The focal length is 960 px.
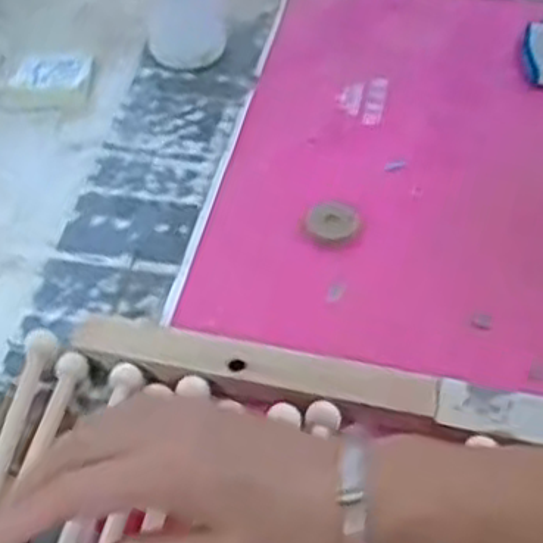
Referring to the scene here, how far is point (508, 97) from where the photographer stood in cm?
70.6

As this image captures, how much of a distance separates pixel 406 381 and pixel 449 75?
0.946 feet

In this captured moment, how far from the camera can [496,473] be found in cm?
40.7

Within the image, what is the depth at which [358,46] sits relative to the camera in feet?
2.582

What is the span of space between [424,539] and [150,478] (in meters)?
0.113

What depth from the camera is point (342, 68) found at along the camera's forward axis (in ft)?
2.523

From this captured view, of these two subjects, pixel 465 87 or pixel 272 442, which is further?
pixel 465 87

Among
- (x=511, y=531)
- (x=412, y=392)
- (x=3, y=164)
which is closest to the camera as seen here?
(x=511, y=531)

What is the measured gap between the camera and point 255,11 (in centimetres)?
80.3

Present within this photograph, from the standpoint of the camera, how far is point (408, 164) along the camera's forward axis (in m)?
0.679

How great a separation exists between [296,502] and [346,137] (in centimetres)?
36.9

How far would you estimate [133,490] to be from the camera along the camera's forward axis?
400 mm

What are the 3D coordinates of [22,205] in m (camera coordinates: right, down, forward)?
(-0.177, -0.047, 0.671)

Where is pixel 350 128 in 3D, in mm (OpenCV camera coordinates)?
(59, -106, 713)

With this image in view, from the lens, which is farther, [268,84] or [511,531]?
[268,84]

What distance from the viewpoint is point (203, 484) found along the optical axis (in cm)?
39.6

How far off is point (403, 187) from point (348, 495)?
1.022 ft

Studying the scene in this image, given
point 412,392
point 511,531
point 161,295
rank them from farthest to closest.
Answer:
point 161,295 > point 412,392 > point 511,531

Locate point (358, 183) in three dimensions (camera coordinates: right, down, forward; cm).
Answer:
(6.0, -6.1, 66.6)

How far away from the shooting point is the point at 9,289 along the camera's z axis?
2.019 ft

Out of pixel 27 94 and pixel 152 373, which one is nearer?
pixel 152 373

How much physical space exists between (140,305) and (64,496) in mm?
205

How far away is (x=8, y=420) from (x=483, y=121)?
0.383 m
